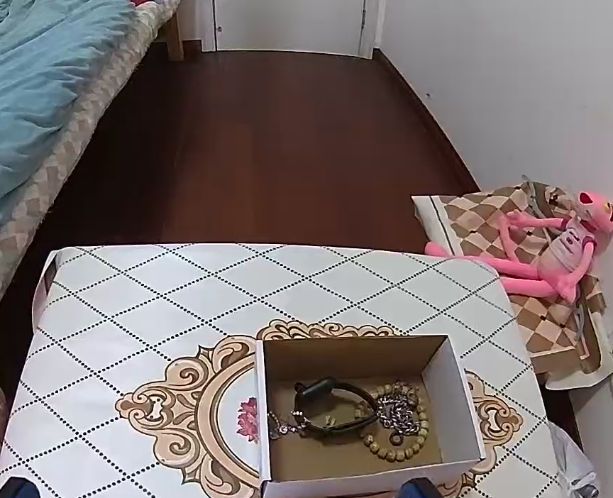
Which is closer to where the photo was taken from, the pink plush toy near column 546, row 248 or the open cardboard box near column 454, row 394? open cardboard box
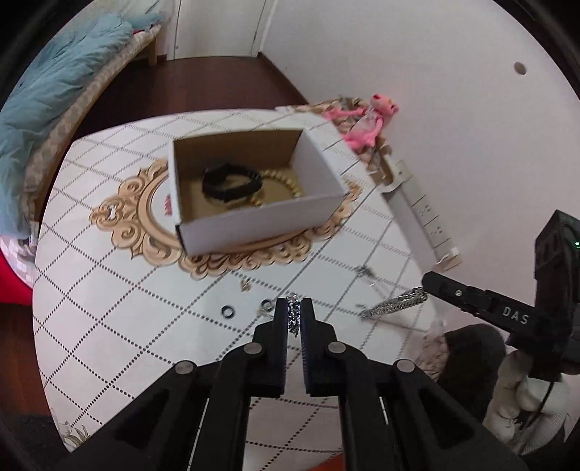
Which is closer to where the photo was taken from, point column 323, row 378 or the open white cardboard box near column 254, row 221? point column 323, row 378
